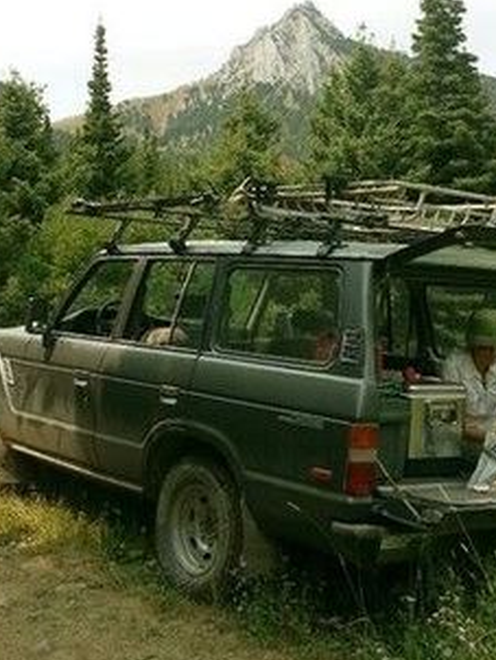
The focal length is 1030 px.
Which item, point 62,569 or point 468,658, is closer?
point 468,658

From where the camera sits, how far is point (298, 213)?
6.49 m

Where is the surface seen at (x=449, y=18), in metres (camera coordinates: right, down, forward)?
(5.72, -8.83, 28.52)

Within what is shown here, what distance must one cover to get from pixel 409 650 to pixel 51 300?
4478mm

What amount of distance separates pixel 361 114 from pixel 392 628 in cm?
2678

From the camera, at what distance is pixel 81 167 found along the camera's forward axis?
118ft

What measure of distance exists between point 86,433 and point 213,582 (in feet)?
5.39

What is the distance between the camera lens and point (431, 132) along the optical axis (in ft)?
90.4

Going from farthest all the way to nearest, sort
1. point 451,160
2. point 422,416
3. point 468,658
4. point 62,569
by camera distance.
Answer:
point 451,160 > point 62,569 > point 422,416 > point 468,658

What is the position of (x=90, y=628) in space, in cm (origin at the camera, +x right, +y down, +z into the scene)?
(-90, 169, 619)

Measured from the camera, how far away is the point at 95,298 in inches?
314

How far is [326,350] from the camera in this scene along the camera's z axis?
5.68 meters

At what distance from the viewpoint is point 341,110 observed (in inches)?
1249

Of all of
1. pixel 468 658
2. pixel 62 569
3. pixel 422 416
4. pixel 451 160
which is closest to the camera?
pixel 468 658

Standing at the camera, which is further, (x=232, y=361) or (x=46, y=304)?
(x=46, y=304)

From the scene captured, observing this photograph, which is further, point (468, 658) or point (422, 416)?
point (422, 416)

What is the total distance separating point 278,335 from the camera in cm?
603

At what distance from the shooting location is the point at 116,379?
279 inches

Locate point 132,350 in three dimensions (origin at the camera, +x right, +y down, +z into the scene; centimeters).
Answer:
(-78, 13, 704)

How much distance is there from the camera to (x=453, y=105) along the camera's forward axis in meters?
27.5

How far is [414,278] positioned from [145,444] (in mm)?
2039

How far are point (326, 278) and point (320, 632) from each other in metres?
1.93

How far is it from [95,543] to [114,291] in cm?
181
